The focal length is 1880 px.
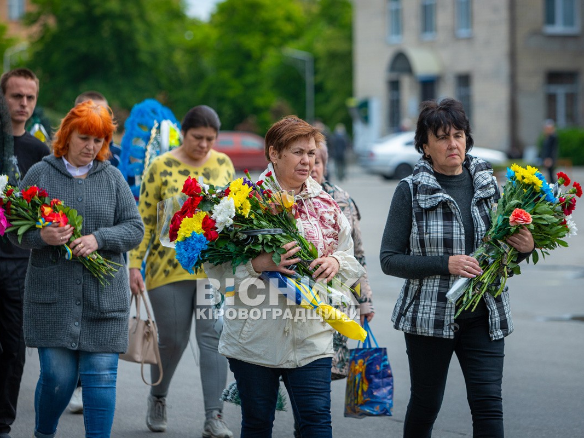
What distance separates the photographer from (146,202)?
11.8m

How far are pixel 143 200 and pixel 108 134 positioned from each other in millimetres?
2218

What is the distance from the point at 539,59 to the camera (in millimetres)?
76073

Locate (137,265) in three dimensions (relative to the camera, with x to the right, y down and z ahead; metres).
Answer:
(-0.96, 0.29, 11.58)

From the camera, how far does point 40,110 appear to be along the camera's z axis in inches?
526

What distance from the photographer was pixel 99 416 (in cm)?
913

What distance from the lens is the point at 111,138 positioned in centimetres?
985

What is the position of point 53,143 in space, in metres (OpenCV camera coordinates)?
(-1.22, -0.39, 9.64)

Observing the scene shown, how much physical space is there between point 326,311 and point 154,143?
592cm

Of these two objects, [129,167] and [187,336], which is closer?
[187,336]

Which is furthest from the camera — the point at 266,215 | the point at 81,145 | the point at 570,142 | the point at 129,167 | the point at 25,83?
the point at 570,142

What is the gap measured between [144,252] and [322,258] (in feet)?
12.1

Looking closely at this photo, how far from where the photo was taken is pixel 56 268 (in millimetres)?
9226

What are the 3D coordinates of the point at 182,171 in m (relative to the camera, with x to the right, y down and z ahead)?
(-0.69, -0.30, 11.78)

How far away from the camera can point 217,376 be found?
1138 centimetres

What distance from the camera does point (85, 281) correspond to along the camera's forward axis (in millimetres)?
9282

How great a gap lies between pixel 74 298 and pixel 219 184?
2.73m

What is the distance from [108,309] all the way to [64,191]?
644 millimetres

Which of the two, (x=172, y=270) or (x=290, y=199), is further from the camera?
(x=172, y=270)

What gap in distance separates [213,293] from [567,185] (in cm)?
210

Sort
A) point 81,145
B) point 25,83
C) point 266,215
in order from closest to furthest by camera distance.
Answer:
1. point 266,215
2. point 81,145
3. point 25,83

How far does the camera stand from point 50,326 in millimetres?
9148
